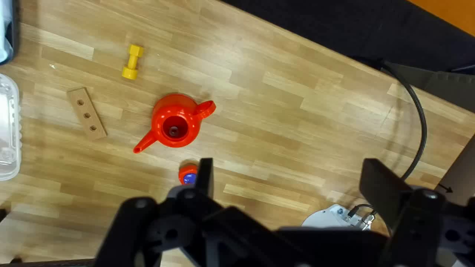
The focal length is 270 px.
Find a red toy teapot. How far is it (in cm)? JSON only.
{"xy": [176, 109], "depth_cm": 54.1}
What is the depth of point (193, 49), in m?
0.572
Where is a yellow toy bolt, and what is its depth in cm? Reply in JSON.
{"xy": [132, 61], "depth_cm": 54.7}
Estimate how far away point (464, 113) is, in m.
0.738
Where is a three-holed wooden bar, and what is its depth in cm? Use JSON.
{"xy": [85, 108], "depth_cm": 58.4}
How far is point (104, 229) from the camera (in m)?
0.720
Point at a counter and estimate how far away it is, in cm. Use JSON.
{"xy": [278, 122], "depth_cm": 66.8}
